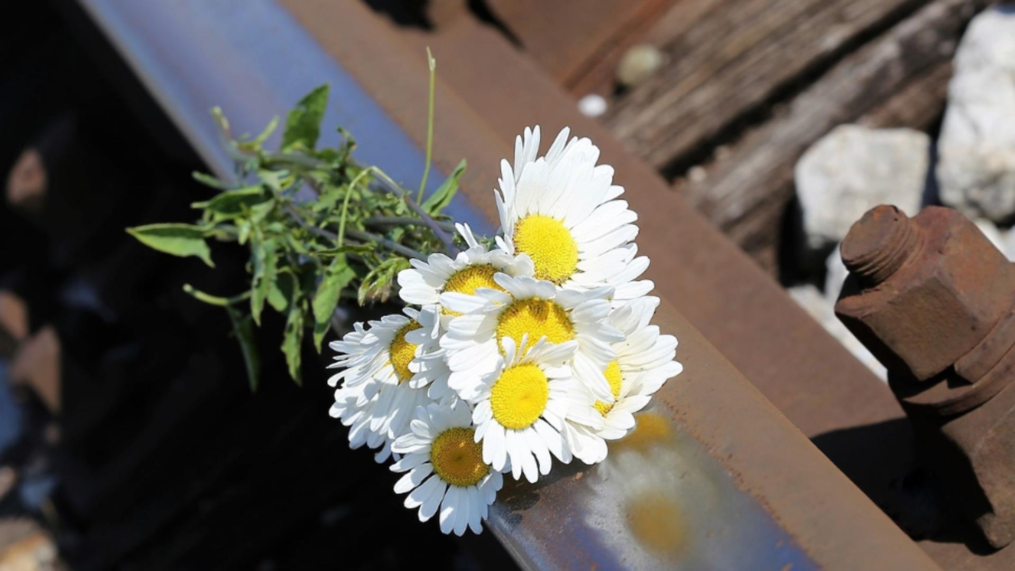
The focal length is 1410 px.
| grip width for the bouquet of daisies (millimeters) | 107 |
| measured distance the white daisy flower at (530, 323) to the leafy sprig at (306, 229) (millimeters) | 123 |
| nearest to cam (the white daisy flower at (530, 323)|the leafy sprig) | white daisy flower |
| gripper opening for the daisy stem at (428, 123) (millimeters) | 2 |
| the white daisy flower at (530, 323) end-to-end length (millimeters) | 48 |
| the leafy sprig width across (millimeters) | 81 |
